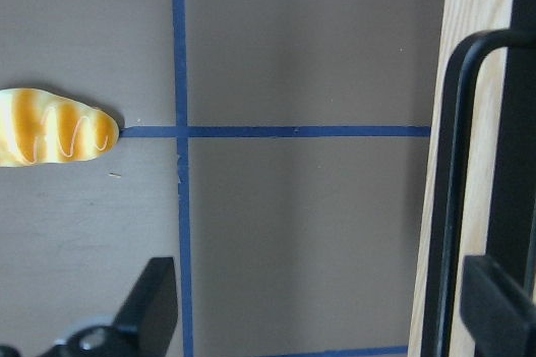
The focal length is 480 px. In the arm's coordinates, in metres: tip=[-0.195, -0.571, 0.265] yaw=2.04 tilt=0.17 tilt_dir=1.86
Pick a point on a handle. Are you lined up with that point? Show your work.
Handle: pixel (534, 39)
Spot straight below the gripper: (252, 124)
Error right in the image: about 0.105 m
Error up in the image: about 0.071 m
Image right, in the arm's axes = (cos(yaw), sin(yaw)) = (cos(2.04), sin(2.04)) = (-0.452, 0.892)
Image up, in the arm's axes = (-sin(yaw), cos(yaw)) = (-0.892, -0.452)
Move = error right * image right + error up * image up = 0.105 * (-0.452, 0.892) + 0.071 * (-0.892, -0.452) = (-0.111, 0.062) m
Goal = tip + move = (-0.195, -0.571) + (-0.111, 0.062) = (-0.306, -0.509) m
Distance to move = sqrt((-0.111)^2 + 0.062^2) = 0.127 m
Lined up (within 0.02 m)? 0.127 >= 0.02, so no
